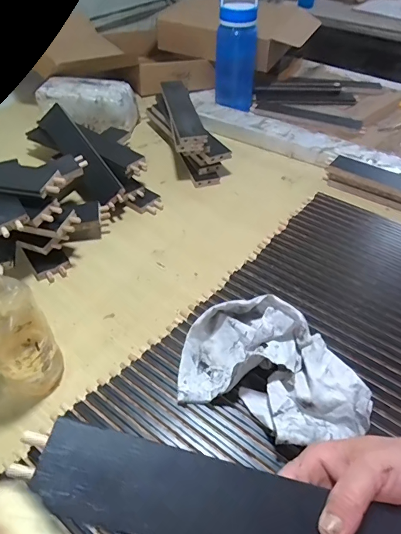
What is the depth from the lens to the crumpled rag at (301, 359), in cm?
44.0
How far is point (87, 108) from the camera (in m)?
0.93
